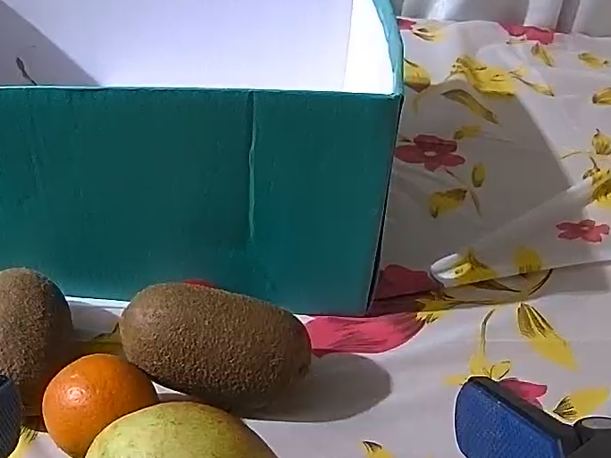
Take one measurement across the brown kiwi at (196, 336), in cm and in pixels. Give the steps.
Physical size ≈ 6.8 cm
Opposite edges: (124, 309), (300, 376)
Size in pixels = √((300 − 124)² + (376 − 309)²) = 188 px
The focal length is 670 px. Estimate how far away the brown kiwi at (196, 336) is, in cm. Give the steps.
Depth = focal length × physical size ÷ size in pixels = 670 × 6.8 ÷ 188 = 24.2 cm
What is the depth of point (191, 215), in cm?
26.8
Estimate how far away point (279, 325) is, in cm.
24.0
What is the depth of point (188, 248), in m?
0.28
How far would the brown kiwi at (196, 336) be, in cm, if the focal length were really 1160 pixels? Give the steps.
Depth = focal length × physical size ÷ size in pixels = 1160 × 6.8 ÷ 188 = 42.0 cm
